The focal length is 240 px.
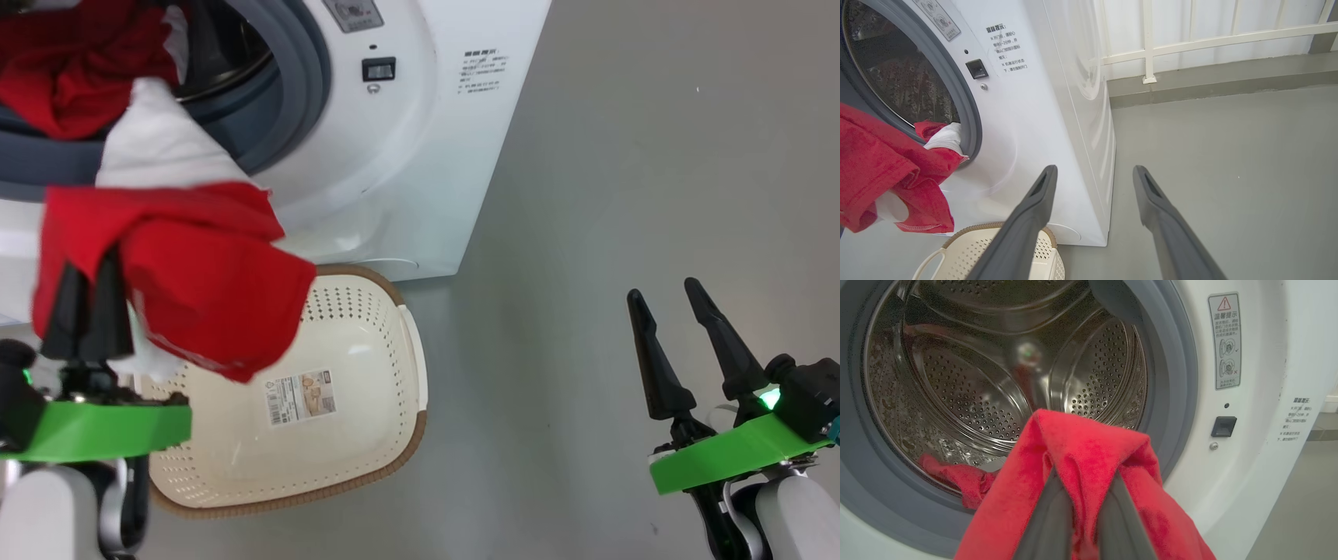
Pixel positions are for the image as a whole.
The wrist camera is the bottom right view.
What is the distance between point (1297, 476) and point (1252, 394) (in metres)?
1.093

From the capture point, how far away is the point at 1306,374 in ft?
0.688

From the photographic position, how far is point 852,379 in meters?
0.205

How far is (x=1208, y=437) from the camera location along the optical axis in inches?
9.48

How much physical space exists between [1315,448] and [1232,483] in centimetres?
144.0

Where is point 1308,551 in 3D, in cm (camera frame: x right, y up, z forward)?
(62.9, -37.8, 66.0)

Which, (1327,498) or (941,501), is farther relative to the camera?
(1327,498)

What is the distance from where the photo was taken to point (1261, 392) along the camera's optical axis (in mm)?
222

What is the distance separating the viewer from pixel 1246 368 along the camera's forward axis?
0.215 metres

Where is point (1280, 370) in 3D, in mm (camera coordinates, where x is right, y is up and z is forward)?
(168, 44, 205)

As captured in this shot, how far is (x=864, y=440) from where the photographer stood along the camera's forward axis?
21.9cm

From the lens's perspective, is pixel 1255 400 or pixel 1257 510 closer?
pixel 1255 400

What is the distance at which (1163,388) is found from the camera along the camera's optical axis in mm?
220

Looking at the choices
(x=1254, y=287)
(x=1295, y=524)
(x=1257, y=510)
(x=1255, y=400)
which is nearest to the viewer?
(x=1254, y=287)

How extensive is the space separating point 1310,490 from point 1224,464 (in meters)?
1.010

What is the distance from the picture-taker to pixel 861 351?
0.696ft

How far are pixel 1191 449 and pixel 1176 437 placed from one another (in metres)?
0.030
